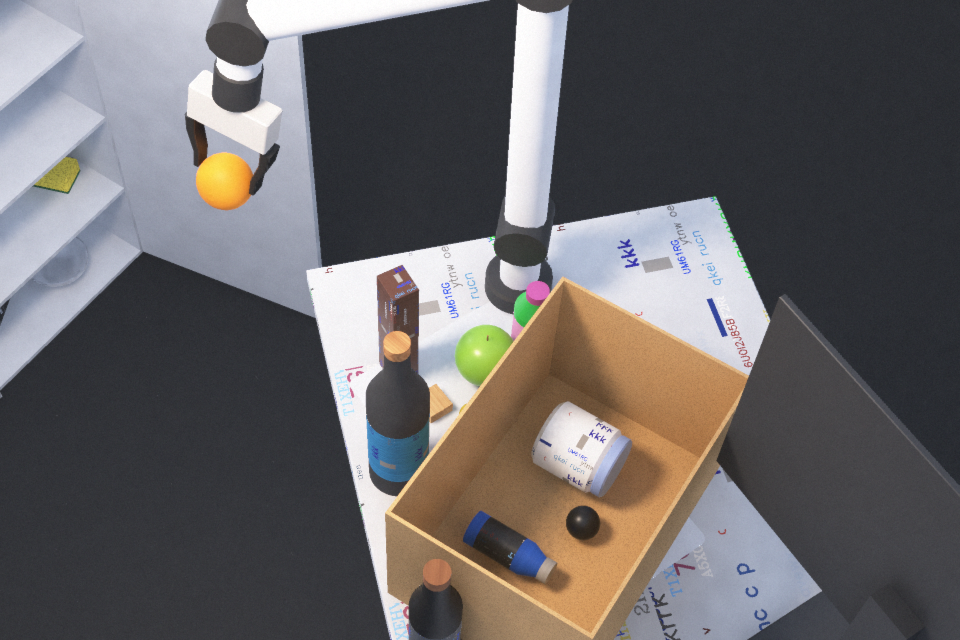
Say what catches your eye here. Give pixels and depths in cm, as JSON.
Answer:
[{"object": "ball", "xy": [583, 522], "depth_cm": 172.4}, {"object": "jar", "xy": [581, 449], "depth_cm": 173.0}]

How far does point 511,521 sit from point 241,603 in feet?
3.479

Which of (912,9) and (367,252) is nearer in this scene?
(367,252)

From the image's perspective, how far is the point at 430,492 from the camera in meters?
1.637

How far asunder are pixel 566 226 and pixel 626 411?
0.323 metres

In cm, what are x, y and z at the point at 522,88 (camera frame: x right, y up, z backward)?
(4.8, 26.3, -160.2)

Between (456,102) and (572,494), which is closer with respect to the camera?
(572,494)

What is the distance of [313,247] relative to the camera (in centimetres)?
280.5

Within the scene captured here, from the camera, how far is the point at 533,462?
177.8 cm

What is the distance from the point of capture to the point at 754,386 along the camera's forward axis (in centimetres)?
150.3

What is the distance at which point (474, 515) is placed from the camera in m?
1.767

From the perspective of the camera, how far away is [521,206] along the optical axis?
5.813 ft

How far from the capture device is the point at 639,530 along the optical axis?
1766 mm

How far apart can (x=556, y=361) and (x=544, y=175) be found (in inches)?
10.40

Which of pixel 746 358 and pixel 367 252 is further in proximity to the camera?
pixel 367 252

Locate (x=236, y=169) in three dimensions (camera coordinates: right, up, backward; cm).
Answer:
(-31.8, 19.6, -183.7)

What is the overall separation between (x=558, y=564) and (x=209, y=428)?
1306mm

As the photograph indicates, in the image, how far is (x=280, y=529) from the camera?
274.9cm
